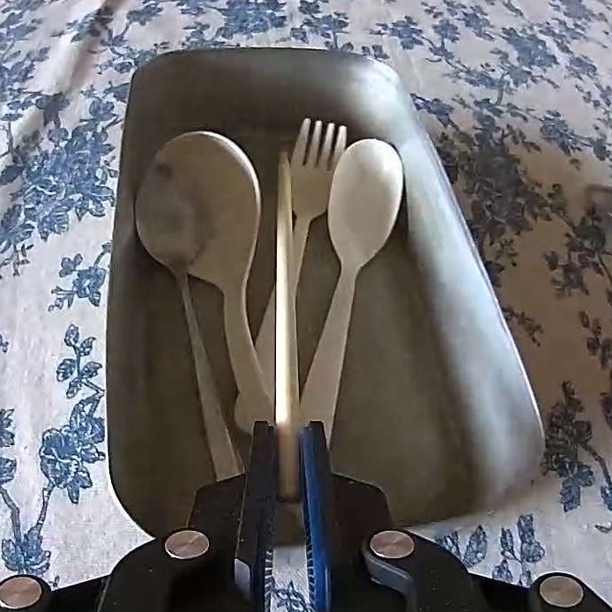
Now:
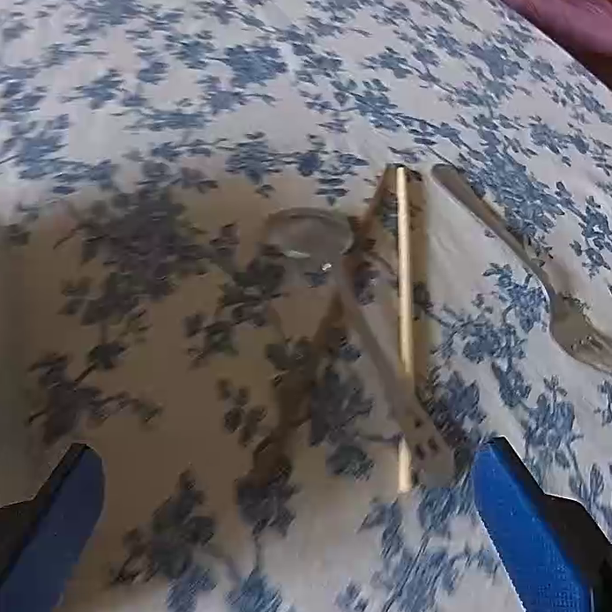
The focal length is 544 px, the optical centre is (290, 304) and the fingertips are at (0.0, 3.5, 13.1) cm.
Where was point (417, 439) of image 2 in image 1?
out of view
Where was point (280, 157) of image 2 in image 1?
[579, 138]
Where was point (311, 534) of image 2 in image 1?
out of view
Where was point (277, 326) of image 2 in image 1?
[609, 277]
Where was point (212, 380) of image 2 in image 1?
[574, 310]
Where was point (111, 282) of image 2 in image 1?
[477, 208]
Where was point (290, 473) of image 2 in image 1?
out of view
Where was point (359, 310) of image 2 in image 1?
out of view
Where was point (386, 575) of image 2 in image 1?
out of view
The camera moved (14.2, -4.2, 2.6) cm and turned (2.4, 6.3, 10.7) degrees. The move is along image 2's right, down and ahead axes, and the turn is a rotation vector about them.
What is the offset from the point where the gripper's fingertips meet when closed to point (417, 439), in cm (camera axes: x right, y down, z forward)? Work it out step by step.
In image 1: out of view, so can't triangulate
Estimated depth ≈ 20.9 cm
Right of the camera ≈ 5.1 cm
Down from the camera ≈ 5.4 cm
From the fingertips = (right, down, depth) − fingertips = (5.1, 5.4, 20.9) − (0.0, 3.5, 13.1) = (5.1, 1.9, 7.8) cm
Would closing now pinch that exact spot? no
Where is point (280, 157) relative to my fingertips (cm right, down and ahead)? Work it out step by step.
In image 1: (579, 138)
Lens distortion: too large to triangulate
Estimated depth ≈ 31.5 cm
Right of the camera ≈ -0.6 cm
Down from the camera ≈ -8.7 cm
From the fingertips = (right, down, depth) − fingertips = (-0.6, -8.7, 31.5) − (0.0, 3.5, 13.1) = (-0.6, -12.2, 18.4) cm
Would closing now pinch that exact spot? no
